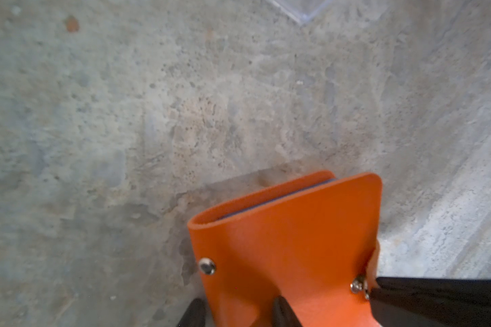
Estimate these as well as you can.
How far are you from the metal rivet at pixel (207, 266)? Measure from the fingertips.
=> 2.7 cm
